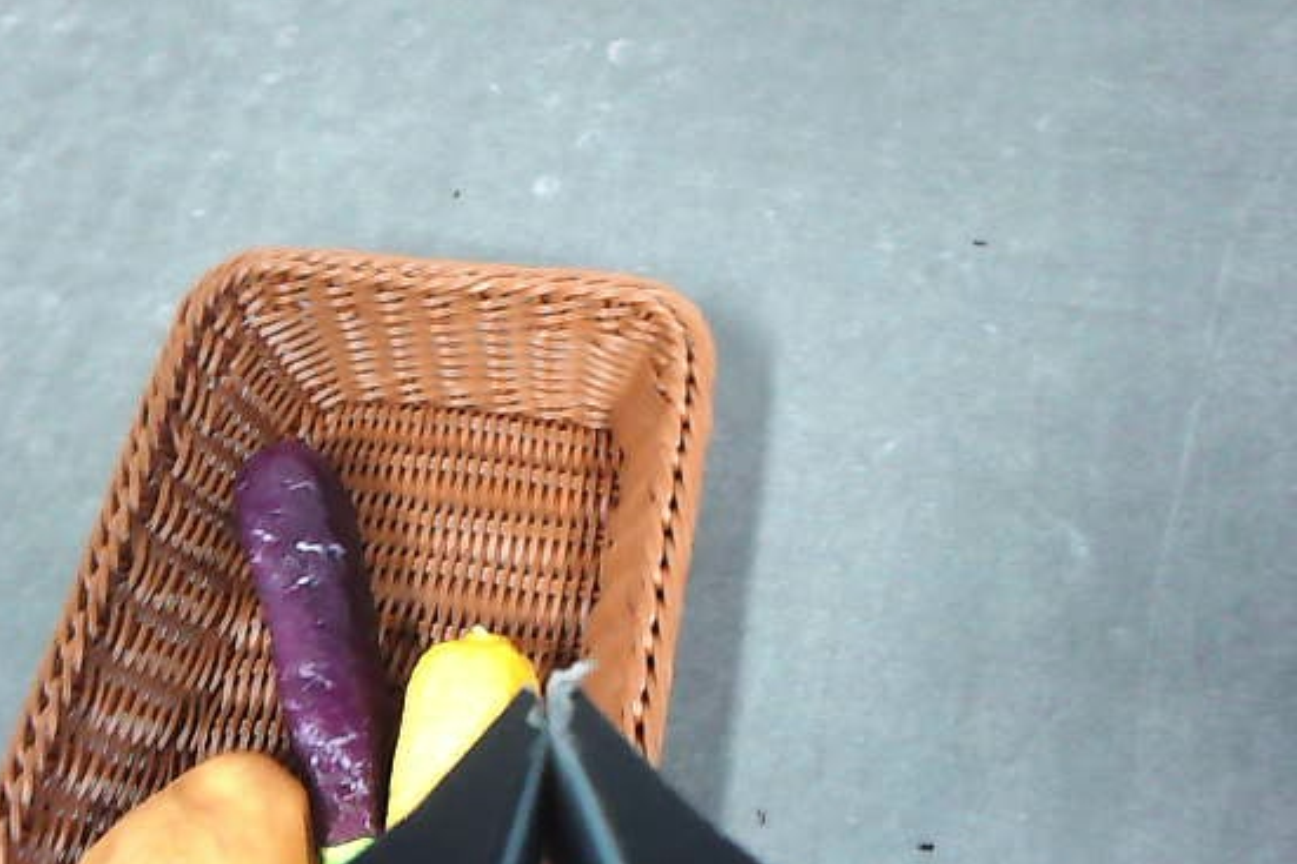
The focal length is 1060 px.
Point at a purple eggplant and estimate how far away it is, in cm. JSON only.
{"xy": [295, 514], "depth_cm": 35.0}
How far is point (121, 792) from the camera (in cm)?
33.8
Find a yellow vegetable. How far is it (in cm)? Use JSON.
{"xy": [462, 683], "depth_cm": 32.7}
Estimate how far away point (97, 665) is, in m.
0.33
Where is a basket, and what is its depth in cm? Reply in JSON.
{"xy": [509, 420], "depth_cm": 41.6}
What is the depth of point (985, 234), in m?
0.44
